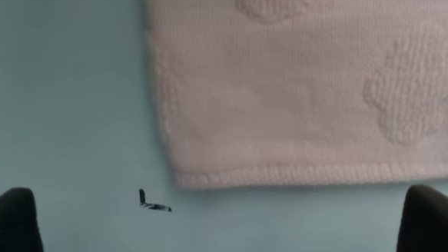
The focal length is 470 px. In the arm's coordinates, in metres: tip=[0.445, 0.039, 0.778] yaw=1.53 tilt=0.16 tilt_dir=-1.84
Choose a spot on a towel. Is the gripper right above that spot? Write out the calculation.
Towel: pixel (303, 50)
Where the gripper would land: (223, 140)
Offset right in the image: about 0.023 m
Offset up in the image: about 0.030 m
Image right, in the arm's axes = (cos(yaw), sin(yaw)) = (cos(1.53), sin(1.53)) = (0.041, 0.999)
Image up, in the arm's axes = (-sin(yaw), cos(yaw)) = (-0.999, 0.041)
Move = offset right * image right + offset up * image up = 0.023 * (0.041, 0.999) + 0.030 * (-0.999, 0.041) = (-0.029, 0.024) m
Target = tip + move = (0.445, 0.039) + (-0.029, 0.024) = (0.416, 0.063) m
Length of the move = sqrt((-0.029)^2 + 0.024^2) = 0.038 m
Lined up (within 0.02 m)? 0.038 >= 0.02, so no
